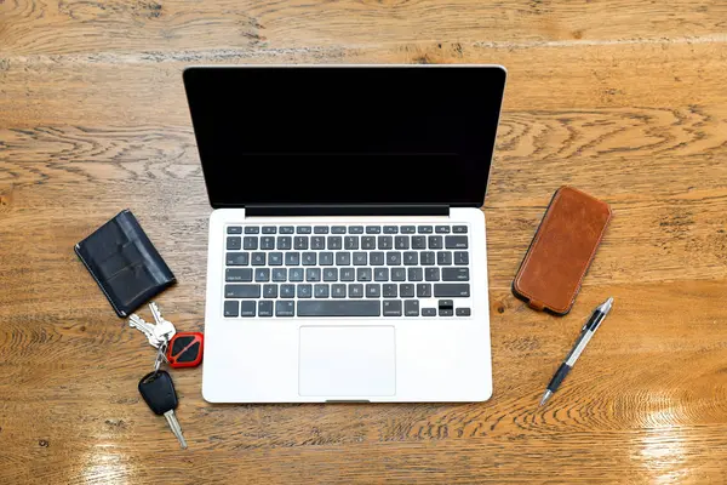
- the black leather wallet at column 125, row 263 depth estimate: 42 in
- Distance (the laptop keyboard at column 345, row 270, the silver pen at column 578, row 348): 11 in
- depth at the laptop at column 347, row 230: 42 in
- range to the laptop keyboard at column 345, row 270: 42 in
